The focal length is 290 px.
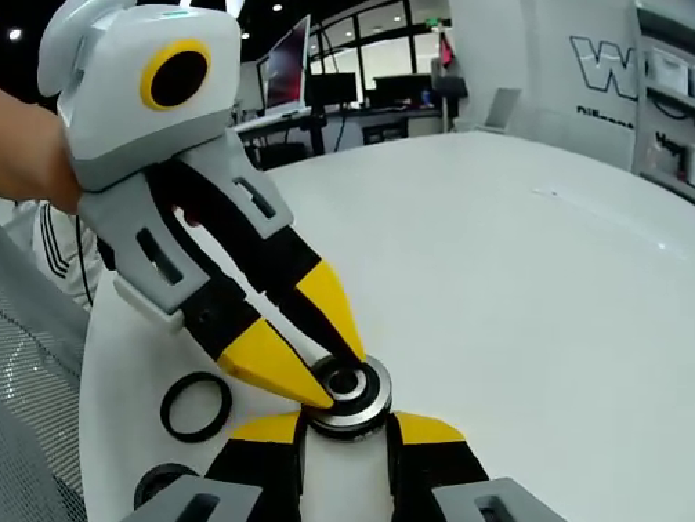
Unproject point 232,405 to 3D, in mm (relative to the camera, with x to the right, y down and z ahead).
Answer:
(-61, 77, 134)

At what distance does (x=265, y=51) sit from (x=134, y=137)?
5.39 meters

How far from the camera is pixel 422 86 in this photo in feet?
7.48

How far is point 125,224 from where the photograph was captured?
3.45 inches

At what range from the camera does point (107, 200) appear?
0.278 ft

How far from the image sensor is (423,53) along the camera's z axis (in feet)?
8.46

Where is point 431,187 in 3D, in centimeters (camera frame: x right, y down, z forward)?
(12.1, -10.6, 39.9)

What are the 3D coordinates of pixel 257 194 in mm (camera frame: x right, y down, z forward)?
(-42, -32, 130)

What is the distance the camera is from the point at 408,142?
0.72 m

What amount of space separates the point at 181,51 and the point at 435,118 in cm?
226.6

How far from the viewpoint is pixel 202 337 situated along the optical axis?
9.3 cm

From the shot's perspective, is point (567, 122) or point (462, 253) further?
point (567, 122)

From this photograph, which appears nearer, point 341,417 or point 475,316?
point 341,417

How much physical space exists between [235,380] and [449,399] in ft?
0.39

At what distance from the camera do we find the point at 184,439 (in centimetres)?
11.3

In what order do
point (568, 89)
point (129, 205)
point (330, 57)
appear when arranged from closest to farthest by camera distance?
point (129, 205)
point (568, 89)
point (330, 57)

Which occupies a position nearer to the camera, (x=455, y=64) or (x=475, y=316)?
(x=475, y=316)

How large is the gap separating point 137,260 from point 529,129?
84.48 inches

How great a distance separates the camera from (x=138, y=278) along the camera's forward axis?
0.09 metres

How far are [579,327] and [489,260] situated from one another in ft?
0.32

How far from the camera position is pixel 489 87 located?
1.71 metres

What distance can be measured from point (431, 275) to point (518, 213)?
0.18 metres

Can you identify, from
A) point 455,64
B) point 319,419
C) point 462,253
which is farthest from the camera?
point 455,64
